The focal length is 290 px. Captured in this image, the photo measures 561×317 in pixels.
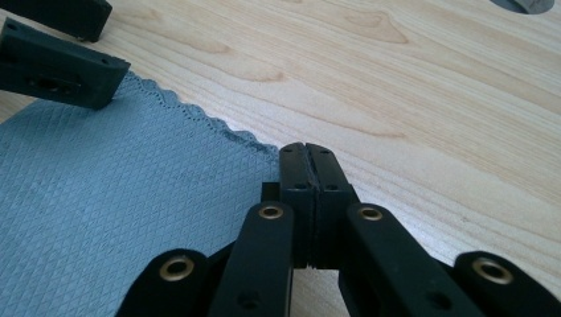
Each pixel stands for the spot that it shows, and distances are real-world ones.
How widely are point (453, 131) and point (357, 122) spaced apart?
4.6 cm

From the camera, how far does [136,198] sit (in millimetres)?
114

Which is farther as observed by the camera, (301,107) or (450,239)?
(301,107)

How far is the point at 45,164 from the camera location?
11.8 cm

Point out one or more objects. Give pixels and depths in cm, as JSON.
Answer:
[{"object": "cloth", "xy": [99, 198], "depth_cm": 11.3}]

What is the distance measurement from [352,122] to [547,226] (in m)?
0.090

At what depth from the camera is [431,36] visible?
0.164m

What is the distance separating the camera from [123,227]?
108 mm

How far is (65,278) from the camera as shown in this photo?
100mm

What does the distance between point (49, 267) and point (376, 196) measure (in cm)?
12.5

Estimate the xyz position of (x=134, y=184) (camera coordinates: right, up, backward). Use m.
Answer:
(-0.059, -0.010, -0.116)

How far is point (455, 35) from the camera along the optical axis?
0.543 feet

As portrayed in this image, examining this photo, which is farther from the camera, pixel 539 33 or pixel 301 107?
pixel 539 33

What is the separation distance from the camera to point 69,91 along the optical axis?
0.363 ft

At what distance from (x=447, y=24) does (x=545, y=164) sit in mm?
94

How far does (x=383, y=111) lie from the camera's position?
0.139 m

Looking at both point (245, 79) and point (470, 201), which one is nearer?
point (470, 201)

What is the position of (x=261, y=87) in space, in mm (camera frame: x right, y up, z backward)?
(-9, 35, -141)
